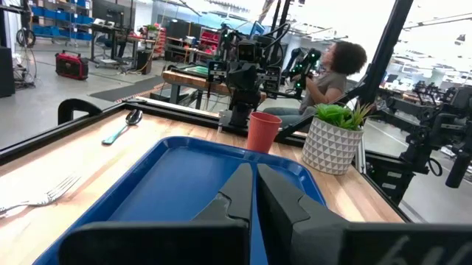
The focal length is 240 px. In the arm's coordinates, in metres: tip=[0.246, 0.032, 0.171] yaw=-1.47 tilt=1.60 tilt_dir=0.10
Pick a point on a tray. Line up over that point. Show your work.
Tray: at (163, 186)
Where the gripper would land: below the image
Gap right in the image ≈ -0.102 m
Gap up in the image ≈ 0.266 m
Image right, in the arm's axes = (cos(yaw), sin(yaw)) = (cos(-1.47), sin(-1.47)) = (0.101, -0.995)
Image up, in the arm's axes = (-sin(yaw), cos(yaw)) = (0.995, 0.101)
Move = gap right × image right + gap up × image up = -0.102 × (0.101, -0.995) + 0.266 × (0.995, 0.101) = (0.254, 0.128) m
New position = tip + move = (0.246, 0.032) + (0.254, 0.128) = (0.500, 0.160) m
Distance to move = √(0.254² + 0.128²) = 0.284 m
Lined up before moving (within 0.02 m)? 0.284 ≥ 0.02, so no
